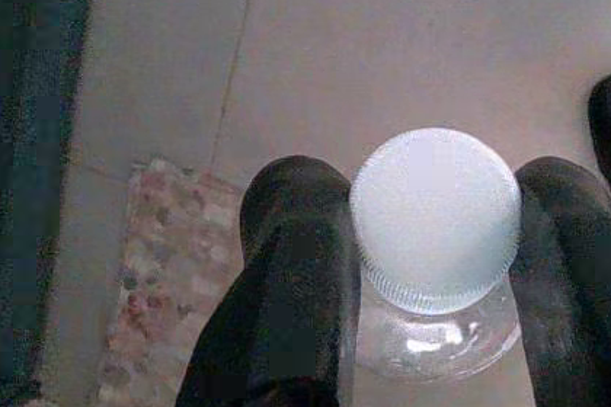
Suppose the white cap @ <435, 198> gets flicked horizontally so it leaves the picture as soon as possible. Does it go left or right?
right
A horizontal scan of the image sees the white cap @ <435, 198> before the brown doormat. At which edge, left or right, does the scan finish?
left
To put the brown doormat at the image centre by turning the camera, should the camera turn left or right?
left
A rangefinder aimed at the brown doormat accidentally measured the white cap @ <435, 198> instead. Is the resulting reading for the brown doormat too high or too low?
too low
